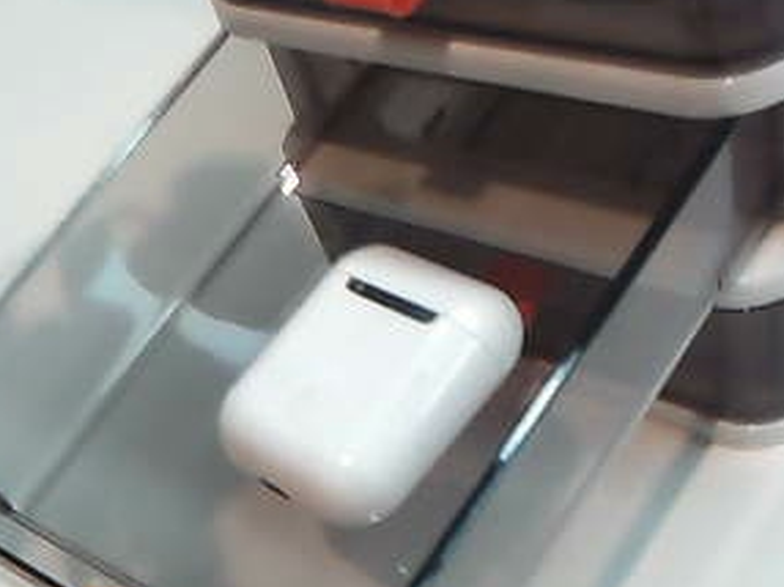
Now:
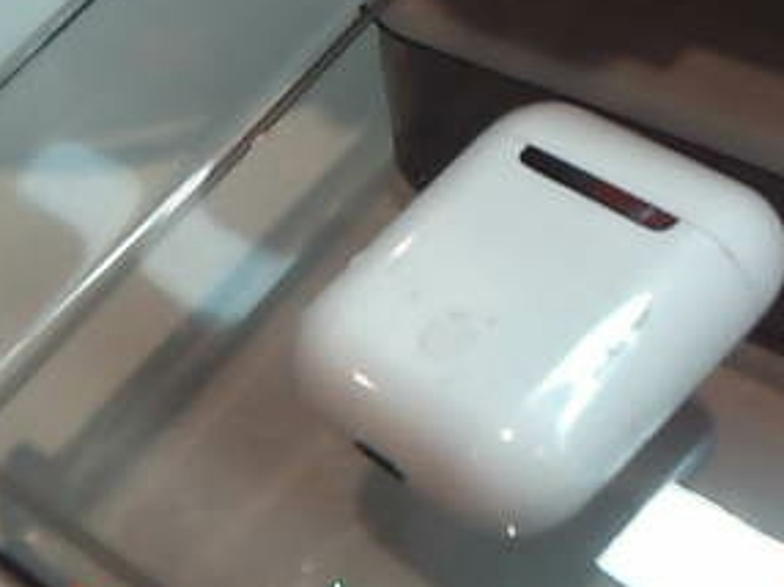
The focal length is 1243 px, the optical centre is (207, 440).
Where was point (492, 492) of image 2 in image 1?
[342, 498]
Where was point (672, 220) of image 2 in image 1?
[434, 314]
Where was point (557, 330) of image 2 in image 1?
[367, 392]
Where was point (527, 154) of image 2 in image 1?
[351, 283]
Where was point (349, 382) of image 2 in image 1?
[248, 442]
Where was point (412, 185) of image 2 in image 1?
hidden
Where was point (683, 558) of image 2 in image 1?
hidden
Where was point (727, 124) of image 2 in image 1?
[517, 233]
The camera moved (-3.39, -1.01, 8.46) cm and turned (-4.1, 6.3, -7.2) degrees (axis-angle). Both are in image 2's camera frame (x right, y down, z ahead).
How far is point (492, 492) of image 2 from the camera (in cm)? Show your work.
In image 1: (342, 498)
Lens distortion: small
With the camera's turn undone = (342, 498) rotated by (4.1, -6.3, 7.2) degrees = (202, 417)
Disparity in x = 202 - 492 = -290 px
Pixels from centre = 202 - 207 = -5 px
Depth = (focal length * move right - pixels from centre * move ahead) / disparity = (1243 * (-3.39) - (-5) * 8.46) / (-290) = (-4213.77 - (-42.3)) / (-290) = -4171.47 / (-290) = 14.4 cm
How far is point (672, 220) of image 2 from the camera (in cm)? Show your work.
In image 1: (434, 314)
Lens distortion: small
With the camera's turn undone = (434, 314) rotated by (4.1, -6.3, 7.2) degrees = (316, 247)
Disparity in x = 316 - 672 = -356 px
Pixels from centre = 316 - 207 = 109 px
Depth = (focal length * move right - pixels from centre * move ahead) / disparity = (1243 * (-3.39) - 109 * 8.46) / (-356) = (-4213.77 - 922.14) / (-356) = -5135.91 / (-356) = 14.4 cm
